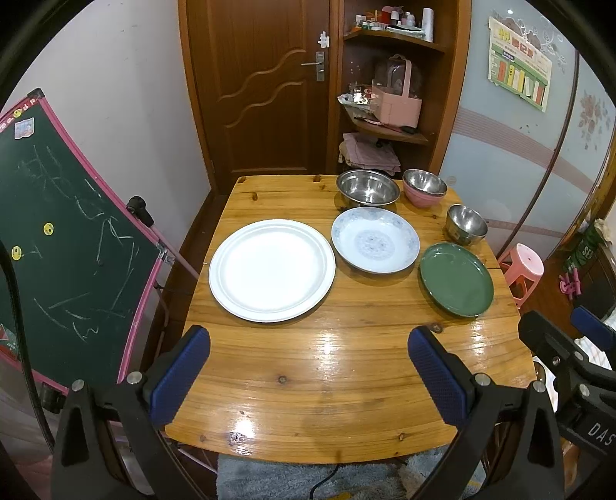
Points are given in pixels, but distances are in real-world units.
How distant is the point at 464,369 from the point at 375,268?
1.183 ft

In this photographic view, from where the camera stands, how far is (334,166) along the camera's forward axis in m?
1.515

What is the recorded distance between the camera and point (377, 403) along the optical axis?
28.1 cm

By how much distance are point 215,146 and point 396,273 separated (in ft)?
4.920

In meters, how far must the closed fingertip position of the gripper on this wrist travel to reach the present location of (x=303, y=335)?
0.236

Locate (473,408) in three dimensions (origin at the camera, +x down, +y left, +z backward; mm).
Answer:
(49, -55, -52)

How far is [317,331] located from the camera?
35.7cm

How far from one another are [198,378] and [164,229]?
1.039 m

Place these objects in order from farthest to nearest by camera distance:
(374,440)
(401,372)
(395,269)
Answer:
1. (395,269)
2. (401,372)
3. (374,440)

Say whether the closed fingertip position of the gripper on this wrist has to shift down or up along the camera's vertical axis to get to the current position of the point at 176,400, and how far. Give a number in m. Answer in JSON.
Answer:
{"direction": "down", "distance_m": 0.019}

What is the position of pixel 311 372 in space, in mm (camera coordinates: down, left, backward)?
(161, -7, -316)

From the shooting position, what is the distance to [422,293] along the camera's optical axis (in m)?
0.395

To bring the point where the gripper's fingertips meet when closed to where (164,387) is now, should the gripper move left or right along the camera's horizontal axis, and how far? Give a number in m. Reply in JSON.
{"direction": "left", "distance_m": 0.050}

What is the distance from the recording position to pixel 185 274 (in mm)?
1242

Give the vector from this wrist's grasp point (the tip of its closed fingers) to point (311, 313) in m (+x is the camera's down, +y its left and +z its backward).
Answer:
(0.050, -0.008, -0.246)

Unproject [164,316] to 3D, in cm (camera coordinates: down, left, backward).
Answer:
(28.5, 73.4, -104.5)

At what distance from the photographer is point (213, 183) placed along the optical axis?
5.350ft

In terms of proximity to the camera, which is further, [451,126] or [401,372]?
[451,126]

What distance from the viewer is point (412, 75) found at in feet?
2.155

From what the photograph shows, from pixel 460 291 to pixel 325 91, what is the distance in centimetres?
129.9

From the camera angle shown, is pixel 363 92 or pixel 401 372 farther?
pixel 363 92

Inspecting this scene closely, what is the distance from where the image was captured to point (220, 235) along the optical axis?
49.6 cm

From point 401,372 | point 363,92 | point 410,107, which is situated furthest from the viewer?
point 363,92

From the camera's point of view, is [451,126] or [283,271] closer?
[283,271]

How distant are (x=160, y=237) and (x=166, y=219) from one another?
578 millimetres

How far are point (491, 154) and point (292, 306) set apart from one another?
105.3 centimetres

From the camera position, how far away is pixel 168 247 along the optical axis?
652 mm
